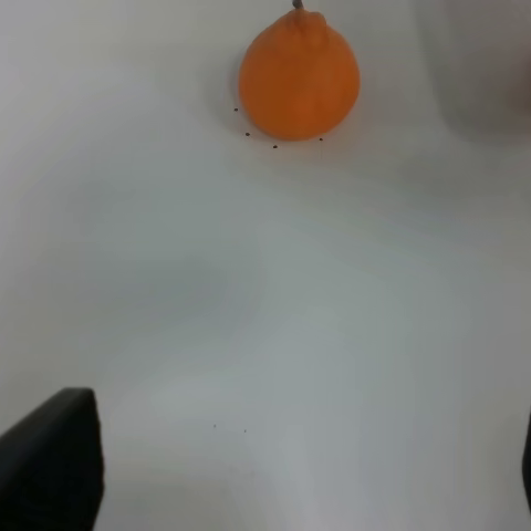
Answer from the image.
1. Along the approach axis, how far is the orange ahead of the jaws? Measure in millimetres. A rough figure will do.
~342 mm.
